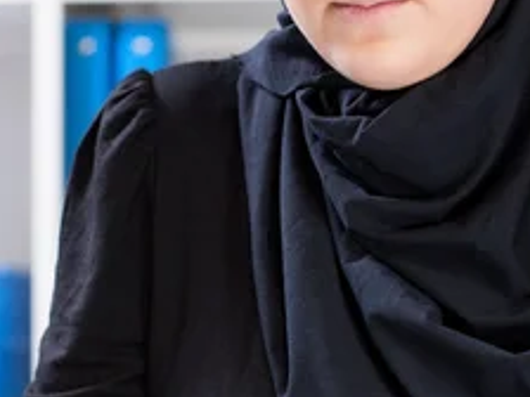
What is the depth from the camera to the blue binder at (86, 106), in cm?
268.4
